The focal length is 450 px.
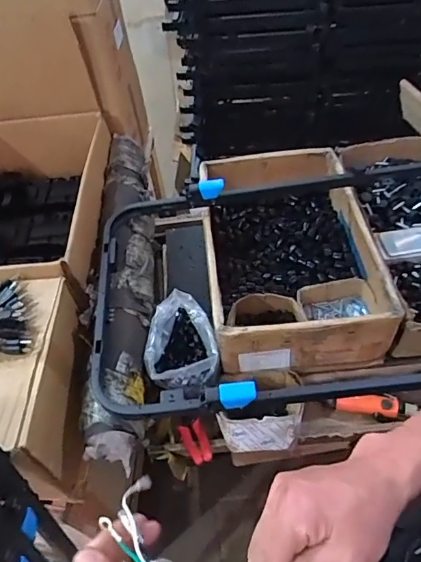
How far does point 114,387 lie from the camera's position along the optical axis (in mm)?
775

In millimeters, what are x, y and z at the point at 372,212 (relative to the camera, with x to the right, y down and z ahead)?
(404, -172, 1138)

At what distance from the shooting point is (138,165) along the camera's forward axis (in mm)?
1204

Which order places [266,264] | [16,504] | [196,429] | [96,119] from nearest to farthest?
[16,504] < [196,429] < [266,264] < [96,119]

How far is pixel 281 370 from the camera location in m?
0.927

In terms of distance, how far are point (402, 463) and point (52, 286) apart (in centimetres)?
68.8

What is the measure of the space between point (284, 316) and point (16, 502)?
0.625 meters

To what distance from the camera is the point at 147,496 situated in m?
1.434

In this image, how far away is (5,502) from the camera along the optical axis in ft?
2.129

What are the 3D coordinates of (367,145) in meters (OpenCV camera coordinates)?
(0.403, -0.351, 1.161)

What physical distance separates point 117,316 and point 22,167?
30.95 inches

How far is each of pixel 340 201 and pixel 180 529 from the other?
3.633 ft

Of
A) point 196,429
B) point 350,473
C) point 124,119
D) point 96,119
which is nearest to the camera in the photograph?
point 350,473

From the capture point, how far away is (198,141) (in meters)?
1.890

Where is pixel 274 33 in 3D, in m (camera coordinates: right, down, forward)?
(0.232, -0.900, 1.602)

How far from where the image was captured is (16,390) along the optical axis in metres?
0.732

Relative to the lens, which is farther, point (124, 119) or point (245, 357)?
point (124, 119)

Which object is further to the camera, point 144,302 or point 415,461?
point 144,302

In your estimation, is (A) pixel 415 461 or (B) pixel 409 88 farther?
(B) pixel 409 88

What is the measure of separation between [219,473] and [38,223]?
96.9 centimetres

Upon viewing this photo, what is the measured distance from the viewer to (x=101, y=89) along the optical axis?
126.4 centimetres

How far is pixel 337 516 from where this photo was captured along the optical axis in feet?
1.158

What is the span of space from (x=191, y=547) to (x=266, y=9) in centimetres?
174.9
